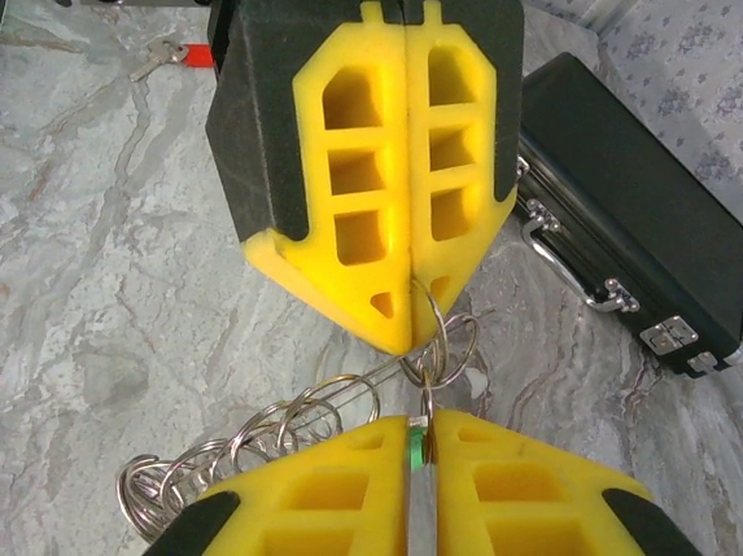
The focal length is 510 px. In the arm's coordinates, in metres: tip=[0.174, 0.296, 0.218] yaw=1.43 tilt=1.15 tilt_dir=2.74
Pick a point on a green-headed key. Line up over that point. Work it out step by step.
Green-headed key: pixel (416, 443)
Where the gripper would land: (214, 547)
Offset right in the picture ≈ -0.005 m, after correcting for the viewing angle (in raw pixels, the point is right of the landing spot)
Offset up in the picture ≈ -0.004 m
Picture right, in the arm's axes = (cos(yaw), sin(yaw)) = (cos(1.43), sin(1.43)) = (0.140, 0.990)
Picture up, in the arm's axes = (-sin(yaw), cos(yaw)) = (-0.990, 0.140)
Move = offset right × picture right + offset up × picture up = -0.005 × (0.140, 0.990) + (-0.004) × (-0.990, 0.140) = (0.003, -0.006) m
New position = tip + move = (0.174, 0.296) + (0.003, -0.006) = (0.177, 0.290) m
Distance to move = √(0.003² + (-0.006)²) = 0.007 m
Lined up before the move (within 0.02 m)? 0.007 < 0.02, so yes
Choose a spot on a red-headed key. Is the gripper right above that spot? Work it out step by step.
Red-headed key: pixel (182, 57)
Where the gripper would land: (214, 547)
Offset right in the picture ≈ -0.093 m
Offset up in the picture ≈ 0.304 m
Picture right, in the arm's axes = (cos(yaw), sin(yaw)) = (cos(1.43), sin(1.43)) = (0.140, 0.990)
Picture up, in the arm's axes = (-sin(yaw), cos(yaw)) = (-0.990, 0.140)
Move = offset right × picture right + offset up × picture up = -0.093 × (0.140, 0.990) + 0.304 × (-0.990, 0.140) = (-0.314, -0.050) m
New position = tip + move = (0.174, 0.296) + (-0.314, -0.050) = (-0.140, 0.246) m
Distance to move = √((-0.314)² + (-0.050)²) = 0.318 m
Lined up (within 0.02 m)? 0.318 ≥ 0.02, so no
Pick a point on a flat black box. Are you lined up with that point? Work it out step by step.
Flat black box: pixel (636, 226)
Where the gripper would land: (214, 547)
Offset right in the picture ≈ 0.276 m
Offset up in the picture ≈ 0.236 m
Picture right, in the arm's axes = (cos(yaw), sin(yaw)) = (cos(1.43), sin(1.43)) = (0.140, 0.990)
Picture up, in the arm's axes = (-sin(yaw), cos(yaw)) = (-0.990, 0.140)
Move = offset right × picture right + offset up × picture up = 0.276 × (0.140, 0.990) + 0.236 × (-0.990, 0.140) = (-0.195, 0.306) m
New position = tip + move = (0.174, 0.296) + (-0.195, 0.306) = (-0.021, 0.602) m
Distance to move = √((-0.195)² + 0.306²) = 0.363 m
Lined up (within 0.02 m)? 0.363 ≥ 0.02, so no
